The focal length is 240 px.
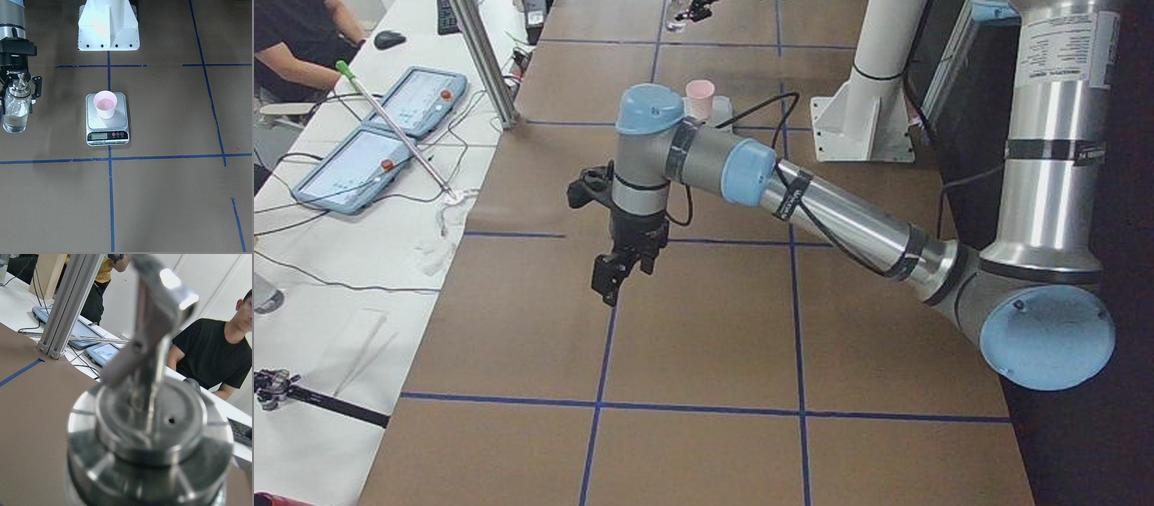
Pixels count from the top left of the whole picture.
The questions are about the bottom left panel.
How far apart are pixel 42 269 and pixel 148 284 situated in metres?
1.256

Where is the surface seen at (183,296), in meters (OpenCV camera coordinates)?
(0.025, -0.036, 0.106)

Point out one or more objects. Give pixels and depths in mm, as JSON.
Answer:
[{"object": "black shirt", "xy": [214, 358], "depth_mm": 1522}, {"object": "metal post", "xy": [71, 306], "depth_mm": 563}]

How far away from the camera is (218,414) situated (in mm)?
159

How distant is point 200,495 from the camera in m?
0.129

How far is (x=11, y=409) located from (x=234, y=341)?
4.596 ft

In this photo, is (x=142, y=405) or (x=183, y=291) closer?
(x=183, y=291)

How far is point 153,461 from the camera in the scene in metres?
0.132

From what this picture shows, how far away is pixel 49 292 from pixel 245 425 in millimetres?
1172

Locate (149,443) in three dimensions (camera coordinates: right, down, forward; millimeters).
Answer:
(13, 35, 134)

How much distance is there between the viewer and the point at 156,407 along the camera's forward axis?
0.498 feet

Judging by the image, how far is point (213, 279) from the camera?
2242mm

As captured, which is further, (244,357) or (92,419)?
(244,357)

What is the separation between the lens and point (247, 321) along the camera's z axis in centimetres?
136.7

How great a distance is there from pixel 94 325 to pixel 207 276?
1.457 meters

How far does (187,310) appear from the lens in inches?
4.19

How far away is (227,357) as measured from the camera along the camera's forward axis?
151.7 cm
